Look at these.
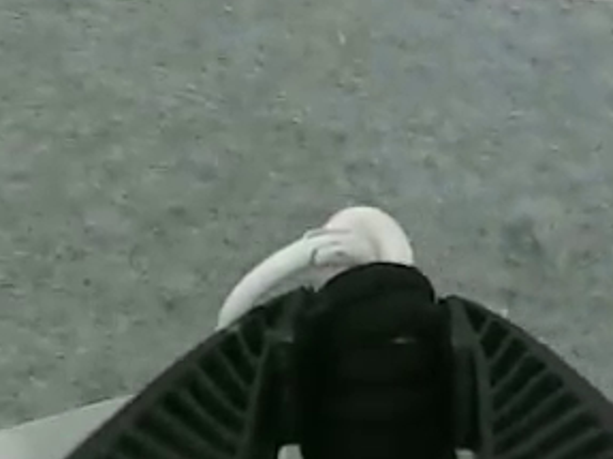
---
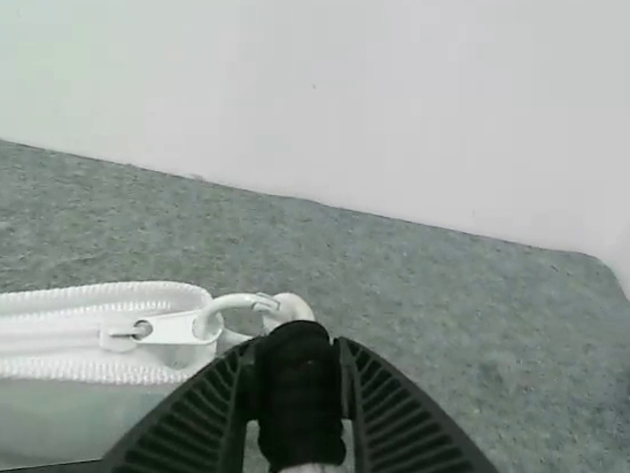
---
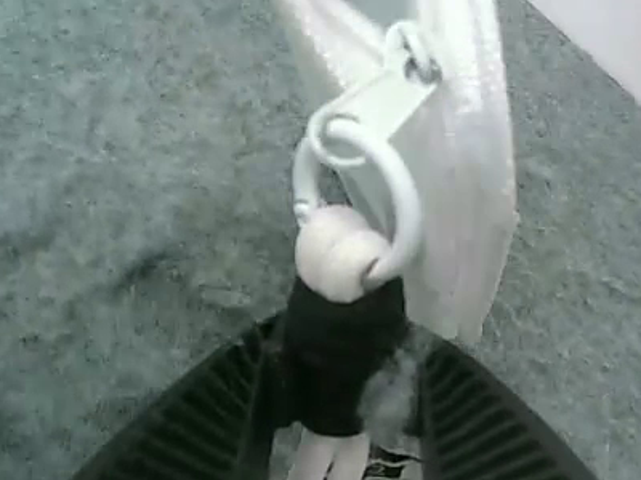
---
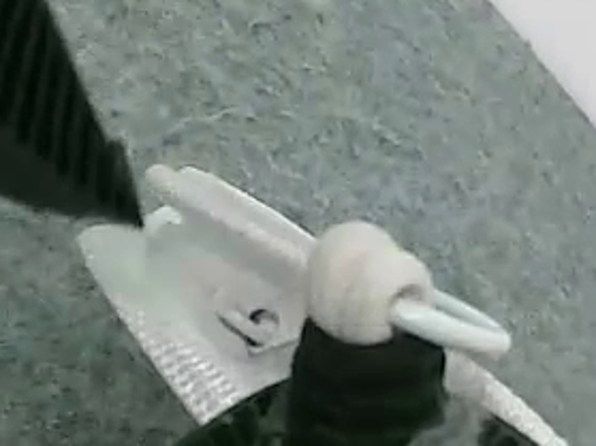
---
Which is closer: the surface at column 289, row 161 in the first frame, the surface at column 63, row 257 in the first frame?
the surface at column 63, row 257 in the first frame
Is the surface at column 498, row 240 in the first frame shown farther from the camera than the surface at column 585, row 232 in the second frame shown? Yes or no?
no
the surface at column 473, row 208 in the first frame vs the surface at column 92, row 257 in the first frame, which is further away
the surface at column 473, row 208 in the first frame
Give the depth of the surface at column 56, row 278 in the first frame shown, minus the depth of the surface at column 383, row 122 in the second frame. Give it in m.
-0.156 metres
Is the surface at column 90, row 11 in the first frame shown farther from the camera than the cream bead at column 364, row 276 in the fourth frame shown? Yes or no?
yes
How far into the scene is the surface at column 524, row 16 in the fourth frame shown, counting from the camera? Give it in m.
0.527 metres
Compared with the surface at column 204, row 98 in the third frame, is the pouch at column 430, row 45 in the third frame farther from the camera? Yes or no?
no
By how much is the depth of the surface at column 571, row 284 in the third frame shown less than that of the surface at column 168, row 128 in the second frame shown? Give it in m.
0.202 metres
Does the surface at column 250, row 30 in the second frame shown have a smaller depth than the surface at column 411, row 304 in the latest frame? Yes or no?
no
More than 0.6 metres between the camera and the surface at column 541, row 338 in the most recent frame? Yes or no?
no
